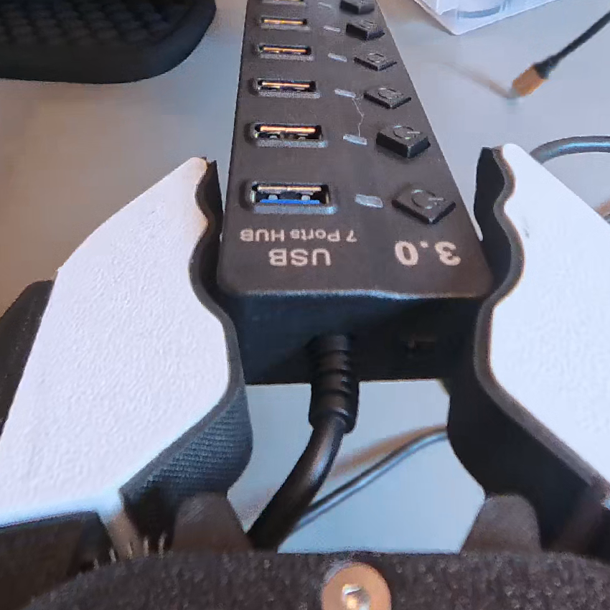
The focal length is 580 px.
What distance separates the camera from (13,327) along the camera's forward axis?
0.088 metres

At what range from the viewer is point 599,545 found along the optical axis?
0.067 metres

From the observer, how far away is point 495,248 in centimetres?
10.1

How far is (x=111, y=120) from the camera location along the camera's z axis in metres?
0.362

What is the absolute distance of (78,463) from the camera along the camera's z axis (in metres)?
0.072

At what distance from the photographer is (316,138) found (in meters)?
0.119
